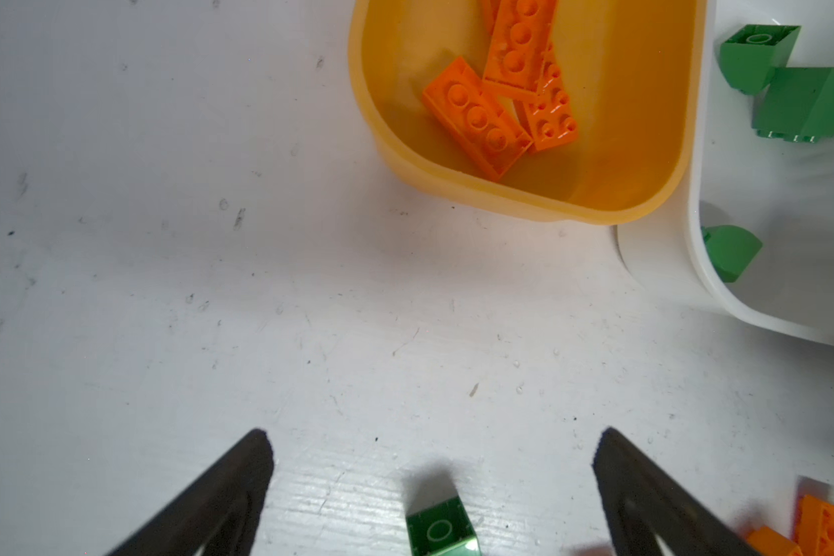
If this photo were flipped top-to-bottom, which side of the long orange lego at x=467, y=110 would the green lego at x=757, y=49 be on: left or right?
Right
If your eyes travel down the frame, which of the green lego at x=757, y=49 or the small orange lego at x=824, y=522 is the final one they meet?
The small orange lego
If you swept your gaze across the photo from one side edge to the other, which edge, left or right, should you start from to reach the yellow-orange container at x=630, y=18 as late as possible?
Left
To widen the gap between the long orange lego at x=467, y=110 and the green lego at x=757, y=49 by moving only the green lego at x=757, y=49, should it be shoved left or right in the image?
Right
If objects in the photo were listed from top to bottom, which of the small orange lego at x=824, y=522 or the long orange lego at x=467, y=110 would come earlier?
The long orange lego
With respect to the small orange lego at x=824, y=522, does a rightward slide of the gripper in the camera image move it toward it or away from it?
Toward it
